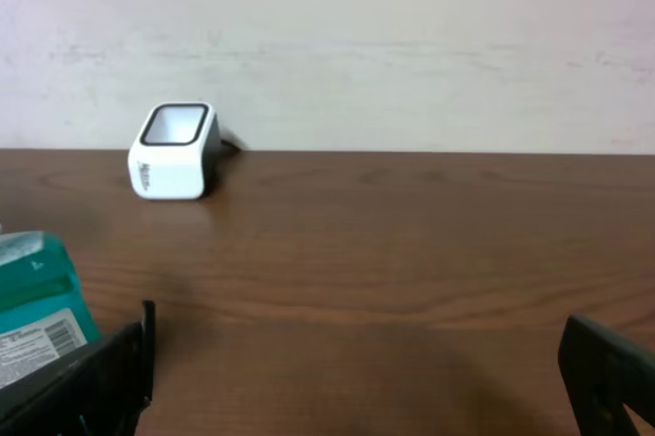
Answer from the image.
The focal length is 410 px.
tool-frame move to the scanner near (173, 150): Left: 203 mm, down: 58 mm, forward: 376 mm
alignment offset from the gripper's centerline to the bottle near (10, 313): Left: 162 mm, down: 53 mm
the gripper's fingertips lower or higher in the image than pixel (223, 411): Higher
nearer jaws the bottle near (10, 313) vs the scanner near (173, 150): The bottle
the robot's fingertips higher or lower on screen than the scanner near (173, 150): Lower
